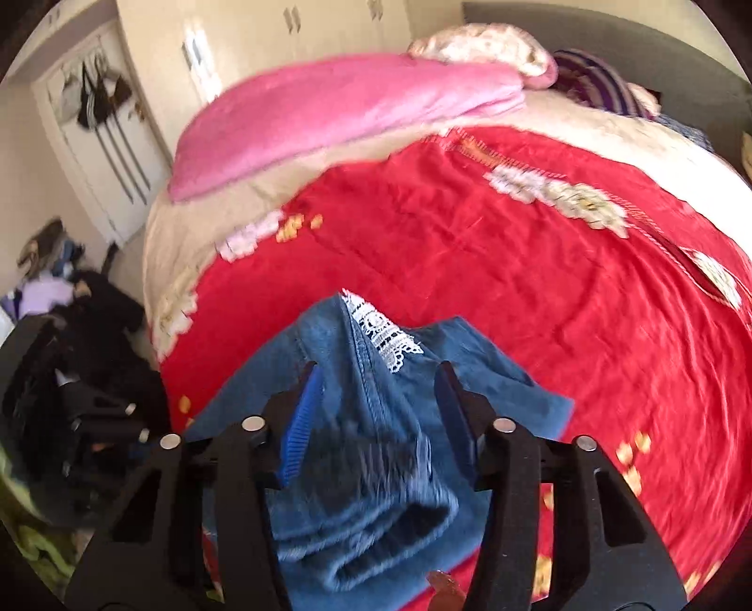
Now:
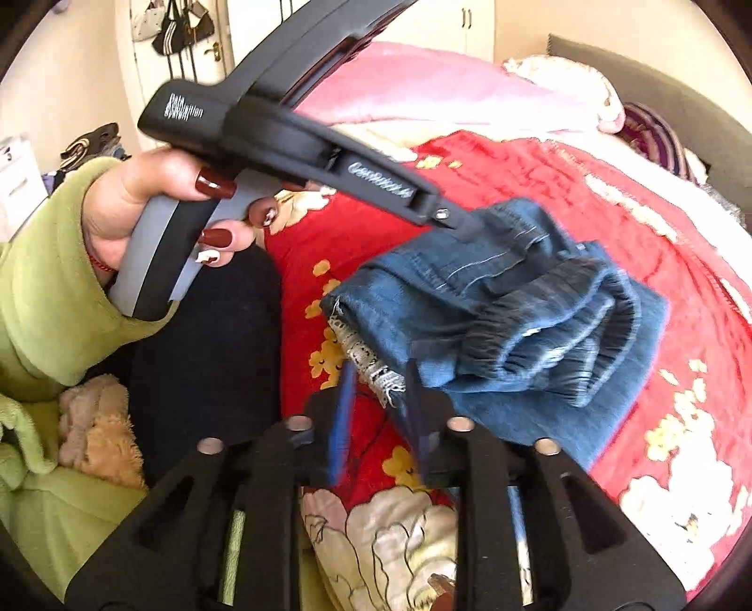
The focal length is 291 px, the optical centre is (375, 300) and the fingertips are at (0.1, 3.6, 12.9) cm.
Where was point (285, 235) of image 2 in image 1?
[165, 365]
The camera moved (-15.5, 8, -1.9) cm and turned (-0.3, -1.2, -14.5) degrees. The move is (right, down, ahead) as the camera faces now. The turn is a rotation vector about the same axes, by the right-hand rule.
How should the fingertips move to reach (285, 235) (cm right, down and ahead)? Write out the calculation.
In image 1: (165, 365)
Lens distortion: too large to triangulate
Depth by eye ≈ 29.0 cm
Right of the camera ≈ -9.5 cm
Down from the camera ≈ -6.8 cm
From the fingertips = (right, down, depth) − fingertips = (-9.5, -6.8, 29.0) − (0.1, 3.6, 12.9) = (-9.6, -10.4, 16.1) cm
Is that point where the fingertips would close? no
